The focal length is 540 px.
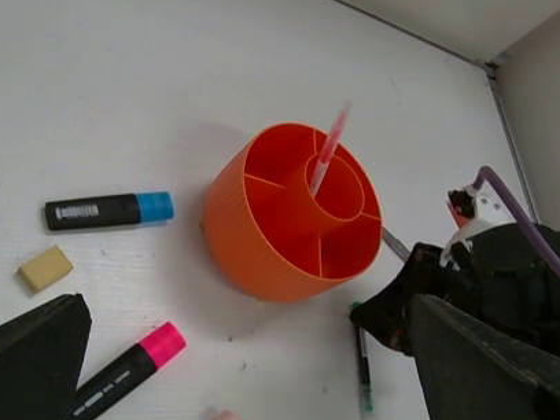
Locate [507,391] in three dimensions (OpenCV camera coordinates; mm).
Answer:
(39, 31, 90)

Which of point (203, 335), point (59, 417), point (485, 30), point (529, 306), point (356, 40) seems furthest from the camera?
point (485, 30)

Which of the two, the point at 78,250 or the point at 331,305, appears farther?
the point at 331,305

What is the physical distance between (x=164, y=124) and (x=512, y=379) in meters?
0.472

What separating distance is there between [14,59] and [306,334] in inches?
14.07

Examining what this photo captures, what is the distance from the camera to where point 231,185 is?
1.429ft

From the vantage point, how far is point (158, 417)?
1.310 ft

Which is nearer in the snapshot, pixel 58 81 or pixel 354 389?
pixel 58 81

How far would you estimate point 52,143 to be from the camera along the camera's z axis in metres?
0.446

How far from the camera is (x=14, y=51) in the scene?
463mm

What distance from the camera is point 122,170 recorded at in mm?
473

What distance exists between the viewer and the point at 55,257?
397 mm

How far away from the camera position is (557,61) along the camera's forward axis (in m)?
0.944

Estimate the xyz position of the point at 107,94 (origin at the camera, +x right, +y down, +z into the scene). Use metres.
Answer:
(-0.159, -0.106, 0.498)

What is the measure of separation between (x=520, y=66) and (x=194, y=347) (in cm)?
84.6

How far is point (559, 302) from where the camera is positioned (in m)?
0.360

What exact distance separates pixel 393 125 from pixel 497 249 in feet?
1.280

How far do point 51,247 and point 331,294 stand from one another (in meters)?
0.277

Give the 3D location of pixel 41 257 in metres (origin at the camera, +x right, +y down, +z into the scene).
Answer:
(-0.176, 0.035, 0.391)

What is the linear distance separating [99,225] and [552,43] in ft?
2.843

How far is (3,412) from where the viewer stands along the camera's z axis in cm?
9.9

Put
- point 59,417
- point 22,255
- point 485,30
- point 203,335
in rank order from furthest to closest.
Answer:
point 485,30, point 203,335, point 22,255, point 59,417

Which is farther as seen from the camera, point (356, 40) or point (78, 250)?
point (356, 40)
